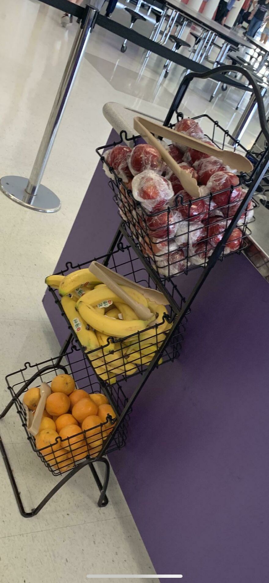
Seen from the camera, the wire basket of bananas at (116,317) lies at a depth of 1.99 meters.
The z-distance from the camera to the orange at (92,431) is 2.03 meters.
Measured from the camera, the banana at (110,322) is 1.88 meters away.
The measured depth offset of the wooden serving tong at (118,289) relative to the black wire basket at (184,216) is 0.24 meters.
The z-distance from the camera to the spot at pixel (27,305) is 2.65 meters.
